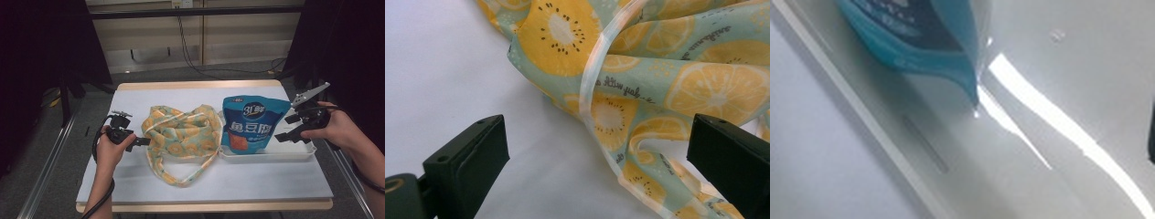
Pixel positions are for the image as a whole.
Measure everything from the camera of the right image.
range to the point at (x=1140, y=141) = 249 mm.
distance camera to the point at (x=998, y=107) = 250 mm.
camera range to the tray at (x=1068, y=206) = 243 mm.
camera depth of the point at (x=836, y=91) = 248 mm.
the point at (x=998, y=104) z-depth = 250 mm.
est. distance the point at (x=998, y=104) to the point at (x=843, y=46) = 86 mm.
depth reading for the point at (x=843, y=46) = 252 mm.
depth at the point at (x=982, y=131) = 247 mm.
